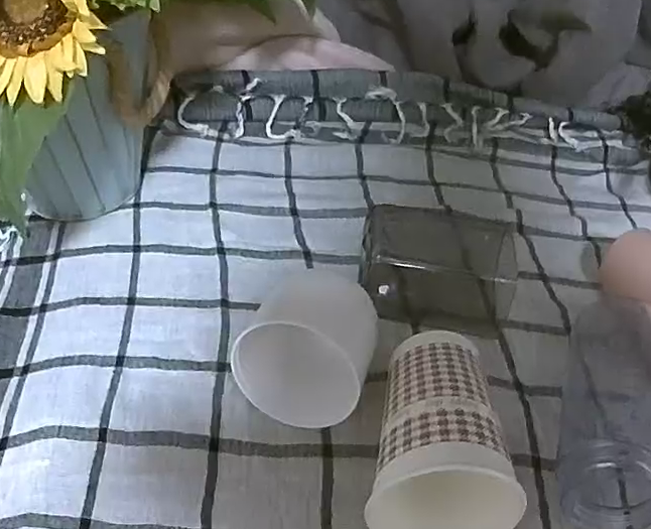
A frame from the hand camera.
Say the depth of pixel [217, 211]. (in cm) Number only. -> 46.8
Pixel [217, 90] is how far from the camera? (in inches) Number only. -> 21.4
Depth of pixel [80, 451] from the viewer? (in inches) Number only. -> 11.8
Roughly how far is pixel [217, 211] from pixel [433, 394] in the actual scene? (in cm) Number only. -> 25.0
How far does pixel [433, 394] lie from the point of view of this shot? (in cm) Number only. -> 28.1
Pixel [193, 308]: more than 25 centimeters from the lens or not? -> yes
